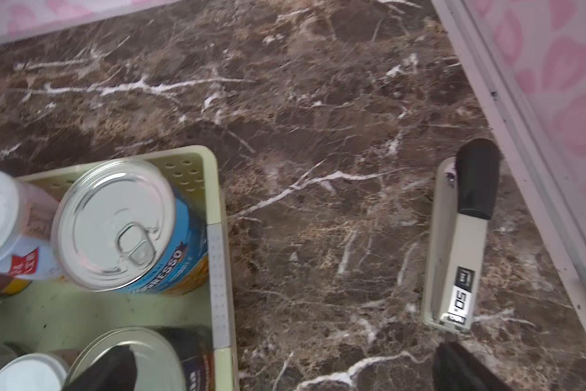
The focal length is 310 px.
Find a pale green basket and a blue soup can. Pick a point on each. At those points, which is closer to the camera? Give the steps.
Pale green basket: at (53, 317), depth ≈ 30.3 cm
Blue soup can: at (127, 228), depth ≈ 21.1 cm
Comparison: 21.1 < 30.3
Answer: blue soup can
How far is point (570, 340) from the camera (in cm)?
25.8
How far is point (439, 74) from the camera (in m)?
0.356
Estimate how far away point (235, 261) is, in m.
0.306
